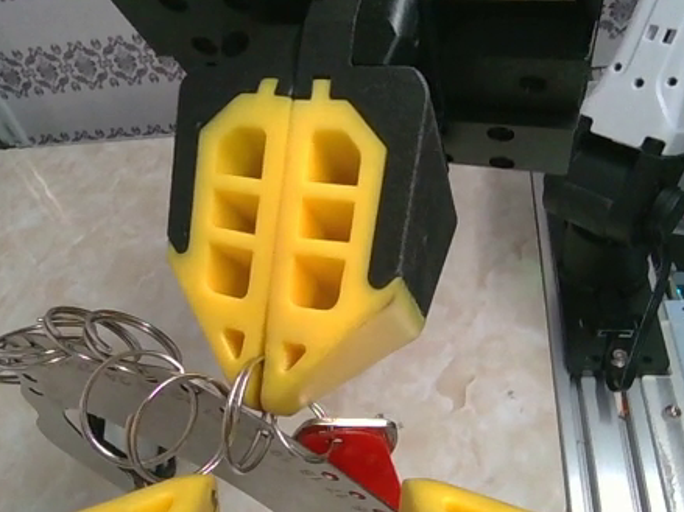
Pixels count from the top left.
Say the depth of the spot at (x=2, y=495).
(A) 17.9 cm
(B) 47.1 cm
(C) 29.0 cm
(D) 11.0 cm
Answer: B
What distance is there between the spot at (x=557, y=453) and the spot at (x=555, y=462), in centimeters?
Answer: 0.7 cm
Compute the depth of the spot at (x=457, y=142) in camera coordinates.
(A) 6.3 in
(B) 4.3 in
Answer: A
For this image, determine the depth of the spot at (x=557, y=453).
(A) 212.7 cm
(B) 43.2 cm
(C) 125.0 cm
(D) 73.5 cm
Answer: B
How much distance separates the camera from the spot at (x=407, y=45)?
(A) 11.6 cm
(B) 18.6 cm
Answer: A
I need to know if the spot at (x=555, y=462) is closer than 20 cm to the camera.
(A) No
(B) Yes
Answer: A
